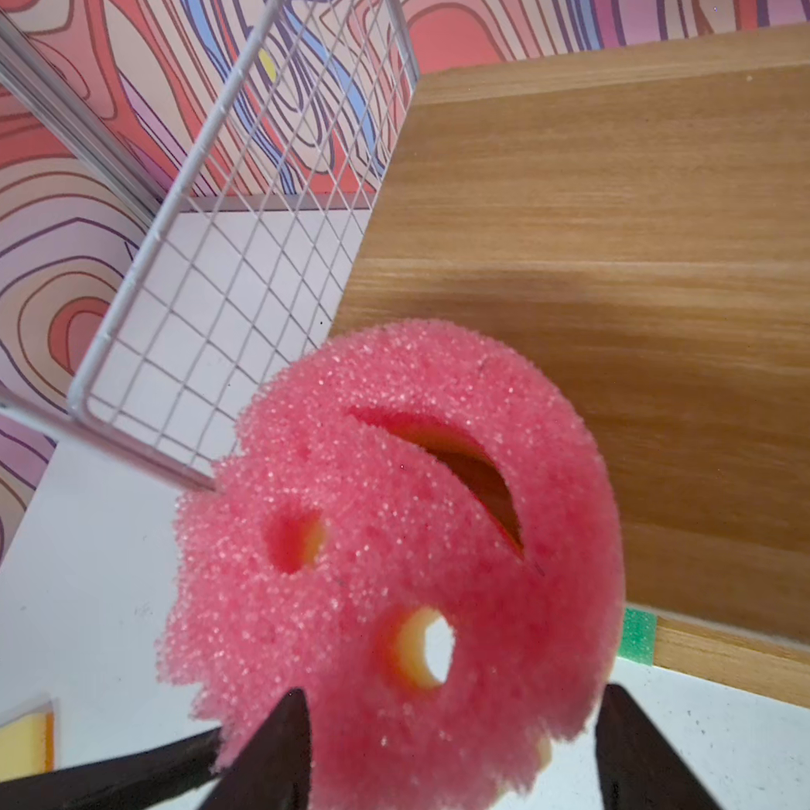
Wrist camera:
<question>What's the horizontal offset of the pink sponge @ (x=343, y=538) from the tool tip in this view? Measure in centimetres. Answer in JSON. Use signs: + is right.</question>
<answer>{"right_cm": -2.5}</answer>
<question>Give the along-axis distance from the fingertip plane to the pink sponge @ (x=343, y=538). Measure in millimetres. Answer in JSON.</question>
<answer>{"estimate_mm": 31}</answer>
